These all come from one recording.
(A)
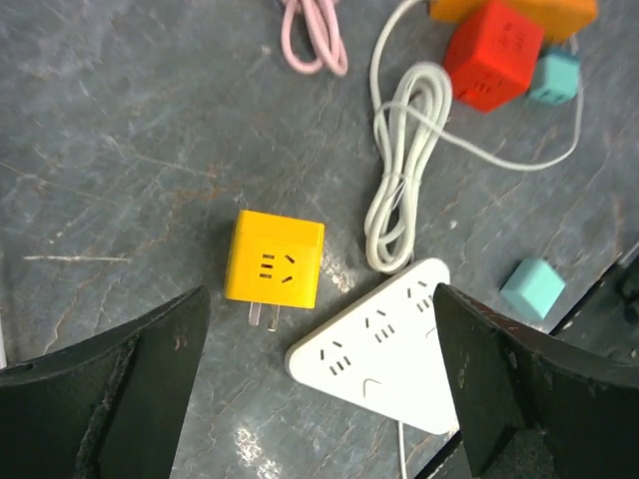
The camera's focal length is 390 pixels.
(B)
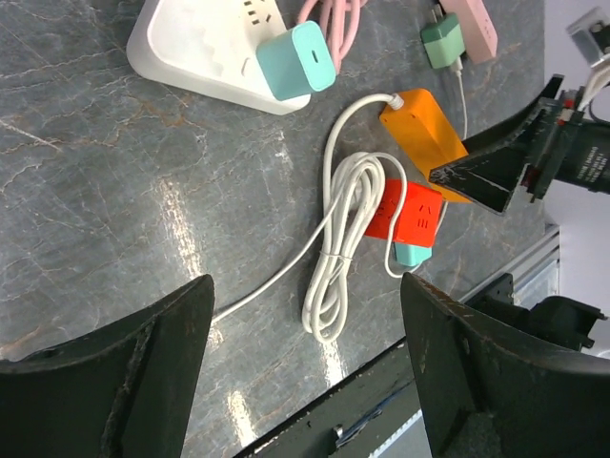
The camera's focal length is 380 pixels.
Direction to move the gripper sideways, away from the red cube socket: left.
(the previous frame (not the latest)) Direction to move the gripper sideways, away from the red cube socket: left.
